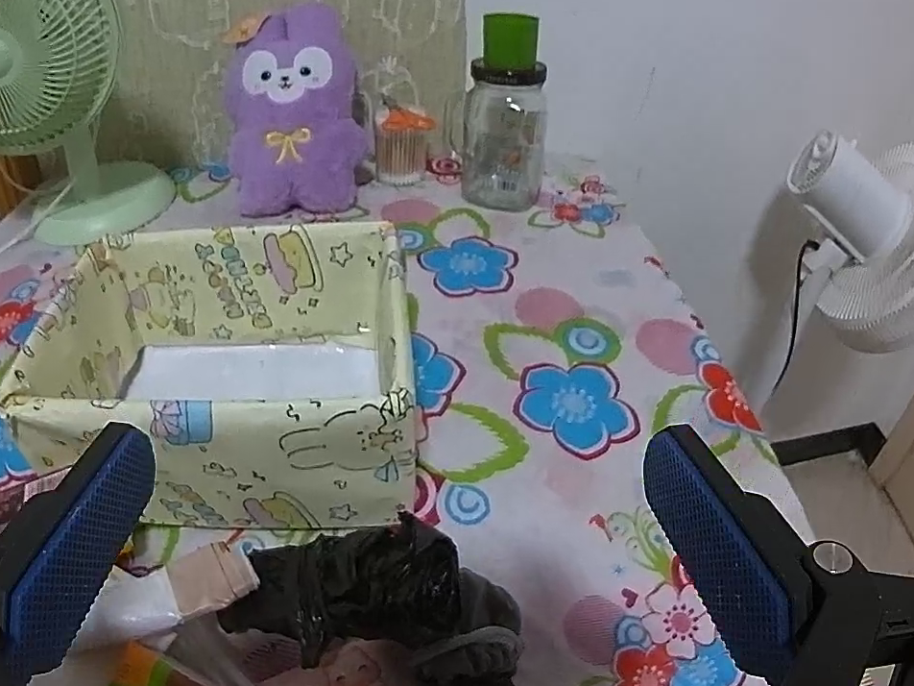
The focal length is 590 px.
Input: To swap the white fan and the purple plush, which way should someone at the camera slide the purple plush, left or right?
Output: right
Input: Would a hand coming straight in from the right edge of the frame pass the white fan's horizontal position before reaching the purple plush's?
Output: yes
